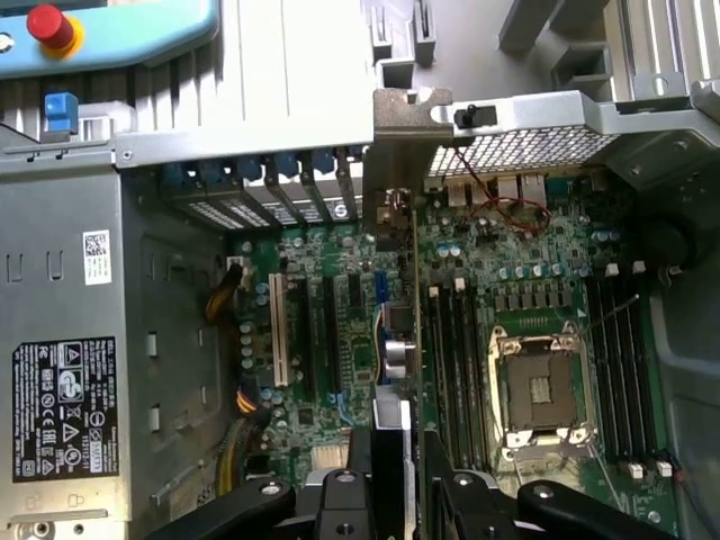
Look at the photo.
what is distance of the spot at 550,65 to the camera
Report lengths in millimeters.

378 millimeters

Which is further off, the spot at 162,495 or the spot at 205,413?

The spot at 205,413

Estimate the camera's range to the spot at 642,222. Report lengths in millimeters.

335 millimeters

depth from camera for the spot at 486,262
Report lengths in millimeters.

351 millimeters

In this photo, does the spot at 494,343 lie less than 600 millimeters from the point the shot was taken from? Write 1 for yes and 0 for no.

1

